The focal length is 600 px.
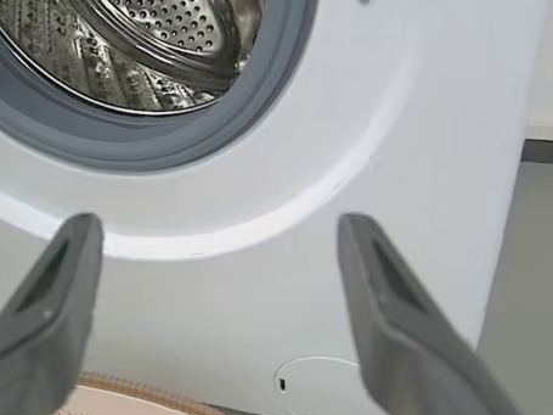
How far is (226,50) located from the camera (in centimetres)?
83.3

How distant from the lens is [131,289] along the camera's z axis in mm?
556

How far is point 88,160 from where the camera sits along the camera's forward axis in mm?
501

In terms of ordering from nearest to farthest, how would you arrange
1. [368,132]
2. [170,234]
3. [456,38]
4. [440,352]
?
[440,352]
[456,38]
[368,132]
[170,234]

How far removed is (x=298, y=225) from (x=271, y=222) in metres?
0.027

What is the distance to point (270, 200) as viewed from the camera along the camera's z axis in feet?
1.576

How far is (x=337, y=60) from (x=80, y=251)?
332 millimetres

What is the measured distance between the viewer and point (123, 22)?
0.829 metres

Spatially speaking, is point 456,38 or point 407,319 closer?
point 407,319

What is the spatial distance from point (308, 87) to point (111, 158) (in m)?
0.181

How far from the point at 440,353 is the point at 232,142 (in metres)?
0.391

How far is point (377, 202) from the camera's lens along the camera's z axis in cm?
44.0

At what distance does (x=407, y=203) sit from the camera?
0.437 metres

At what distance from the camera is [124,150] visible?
489 mm

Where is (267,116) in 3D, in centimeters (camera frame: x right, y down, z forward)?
(-0.8, -6.7, 44.4)

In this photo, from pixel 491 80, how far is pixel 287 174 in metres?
0.159

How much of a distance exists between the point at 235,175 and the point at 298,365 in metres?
0.203

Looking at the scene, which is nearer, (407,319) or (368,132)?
(407,319)

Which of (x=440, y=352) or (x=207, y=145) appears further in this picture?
(x=207, y=145)

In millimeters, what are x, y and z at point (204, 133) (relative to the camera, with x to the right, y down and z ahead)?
(-56, -57, 458)

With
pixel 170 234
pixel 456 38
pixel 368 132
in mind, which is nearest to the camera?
pixel 456 38

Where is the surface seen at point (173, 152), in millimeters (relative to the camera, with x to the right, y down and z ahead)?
(-84, -44, 478)

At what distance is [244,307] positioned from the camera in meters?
0.537
